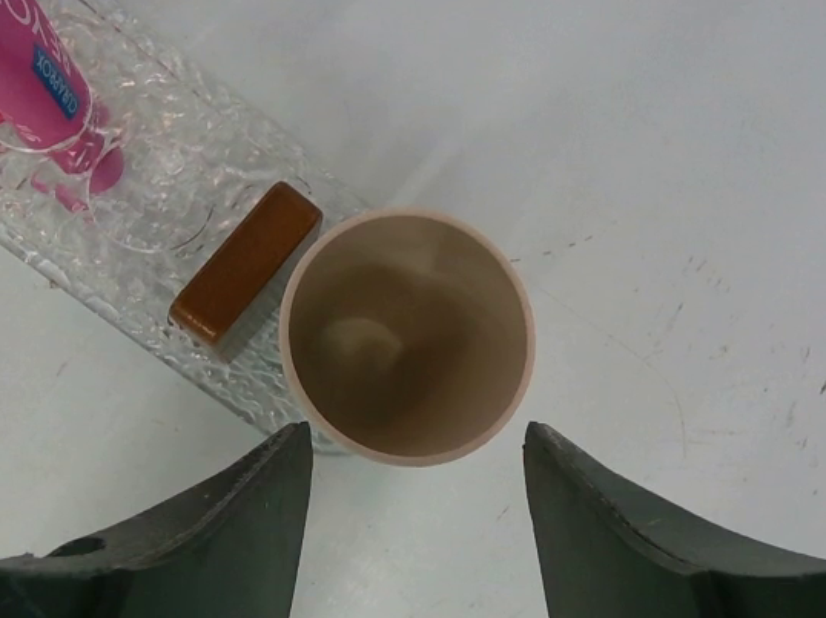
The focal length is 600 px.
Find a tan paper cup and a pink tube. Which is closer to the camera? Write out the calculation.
Tan paper cup: at (409, 324), depth ≈ 26.3 cm
Pink tube: at (3, 37), depth ≈ 15.6 cm
Comparison: 15.6 < 26.3
Closer: pink tube
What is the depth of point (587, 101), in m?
0.331
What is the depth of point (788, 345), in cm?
34.2
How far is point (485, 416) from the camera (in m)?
0.185
